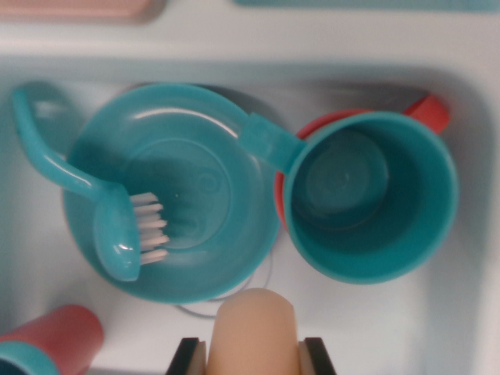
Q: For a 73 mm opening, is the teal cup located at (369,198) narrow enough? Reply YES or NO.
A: YES
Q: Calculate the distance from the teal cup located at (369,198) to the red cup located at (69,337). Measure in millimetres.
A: ~140 mm
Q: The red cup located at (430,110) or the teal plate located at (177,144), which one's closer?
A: the red cup
